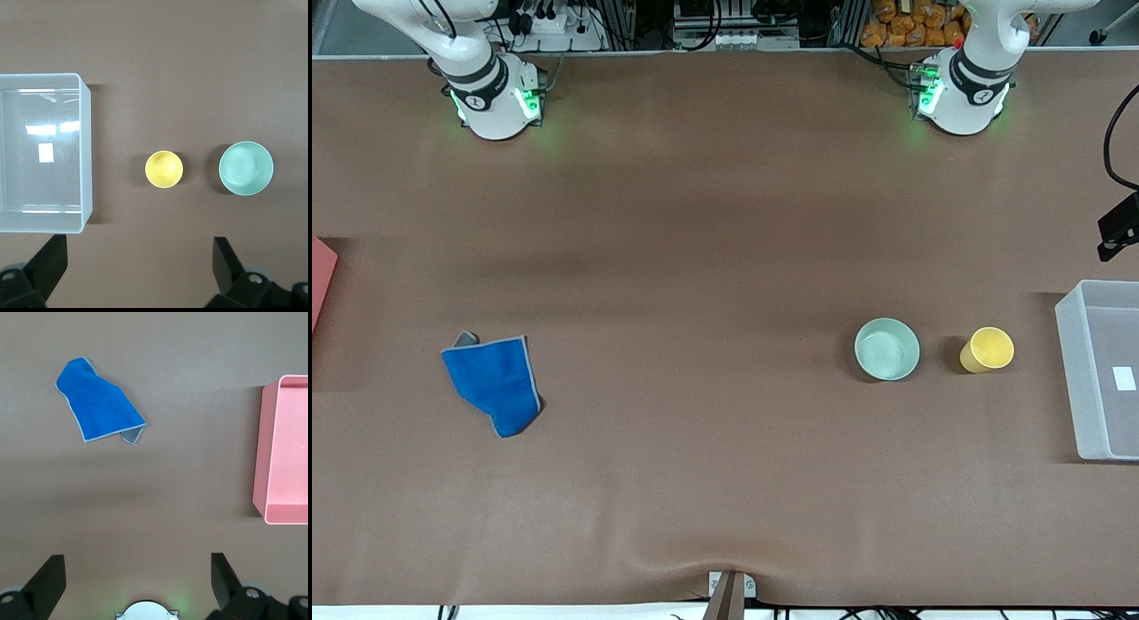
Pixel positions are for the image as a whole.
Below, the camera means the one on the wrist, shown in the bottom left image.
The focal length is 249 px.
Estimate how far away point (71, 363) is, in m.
0.58
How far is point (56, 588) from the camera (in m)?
0.14
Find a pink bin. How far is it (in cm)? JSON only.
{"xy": [260, 452], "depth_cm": 59.7}
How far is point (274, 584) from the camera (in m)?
0.71
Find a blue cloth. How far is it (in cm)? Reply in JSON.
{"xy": [97, 402], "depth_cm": 59.6}
